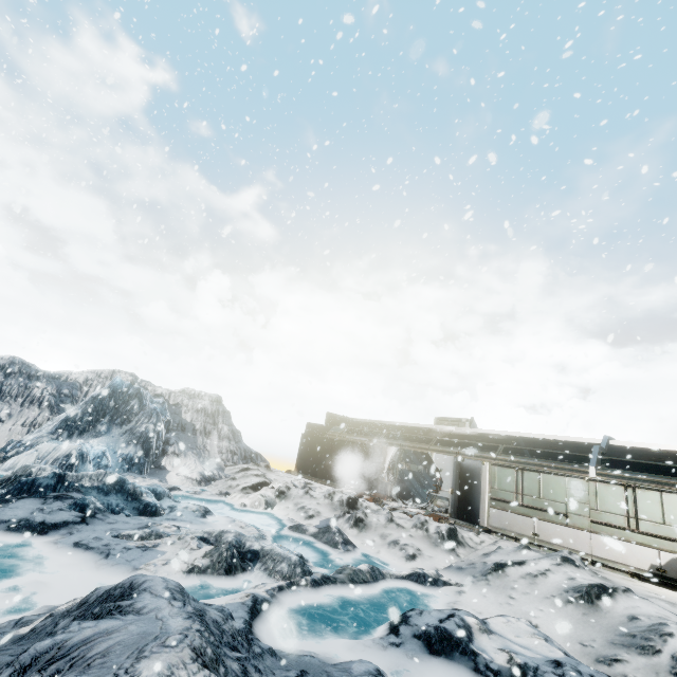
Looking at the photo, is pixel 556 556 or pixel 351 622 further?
pixel 556 556

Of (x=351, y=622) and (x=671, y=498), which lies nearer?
(x=351, y=622)

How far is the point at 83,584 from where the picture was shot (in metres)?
6.73

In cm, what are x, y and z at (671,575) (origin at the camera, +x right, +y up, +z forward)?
(1023, -730, 1041)

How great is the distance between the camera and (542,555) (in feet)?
36.2

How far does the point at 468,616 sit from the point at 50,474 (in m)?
12.5

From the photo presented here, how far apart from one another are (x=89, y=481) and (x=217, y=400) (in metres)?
15.9

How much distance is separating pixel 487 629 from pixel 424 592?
105 inches

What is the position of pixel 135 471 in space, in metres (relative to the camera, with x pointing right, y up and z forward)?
(-10.74, -7.04, 17.95)

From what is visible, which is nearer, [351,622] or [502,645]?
[502,645]

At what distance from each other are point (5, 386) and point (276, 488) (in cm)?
1730

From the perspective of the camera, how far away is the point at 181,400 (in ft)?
85.8

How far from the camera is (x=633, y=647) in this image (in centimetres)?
695

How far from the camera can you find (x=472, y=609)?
28.1 ft

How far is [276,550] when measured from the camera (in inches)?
359

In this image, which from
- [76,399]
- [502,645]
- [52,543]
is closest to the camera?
[502,645]

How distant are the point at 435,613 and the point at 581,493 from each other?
8684 millimetres

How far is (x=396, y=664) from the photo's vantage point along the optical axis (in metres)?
5.82

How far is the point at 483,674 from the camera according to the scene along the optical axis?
587 cm

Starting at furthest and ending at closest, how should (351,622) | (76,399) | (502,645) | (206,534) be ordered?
(76,399) > (206,534) > (351,622) > (502,645)

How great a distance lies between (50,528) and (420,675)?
9.22m

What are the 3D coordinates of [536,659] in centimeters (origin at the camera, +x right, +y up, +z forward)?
(380, -615, 648)

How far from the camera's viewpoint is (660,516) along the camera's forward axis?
1097cm
